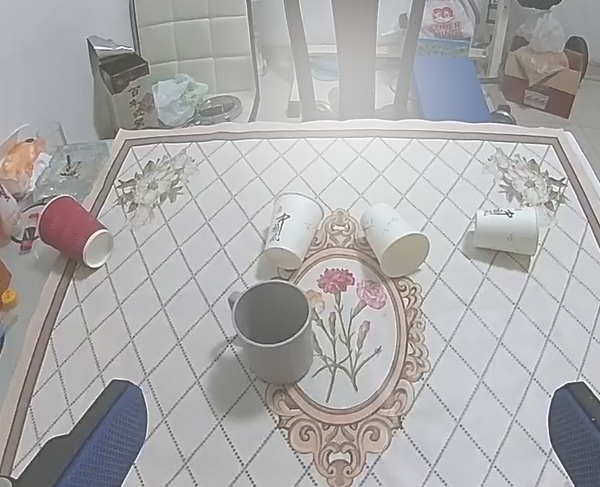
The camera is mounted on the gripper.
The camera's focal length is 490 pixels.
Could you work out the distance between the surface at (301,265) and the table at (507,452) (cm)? 35.4
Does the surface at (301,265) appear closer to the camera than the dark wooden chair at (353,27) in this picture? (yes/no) Yes
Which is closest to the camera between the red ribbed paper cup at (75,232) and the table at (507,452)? table
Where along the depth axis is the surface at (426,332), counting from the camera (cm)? 58.4
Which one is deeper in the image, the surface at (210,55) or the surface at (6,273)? surface at (210,55)
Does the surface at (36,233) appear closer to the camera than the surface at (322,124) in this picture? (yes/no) Yes
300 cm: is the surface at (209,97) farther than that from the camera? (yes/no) No
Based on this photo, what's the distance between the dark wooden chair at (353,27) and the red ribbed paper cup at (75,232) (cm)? 103.6
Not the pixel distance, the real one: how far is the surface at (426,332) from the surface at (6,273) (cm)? 65.0
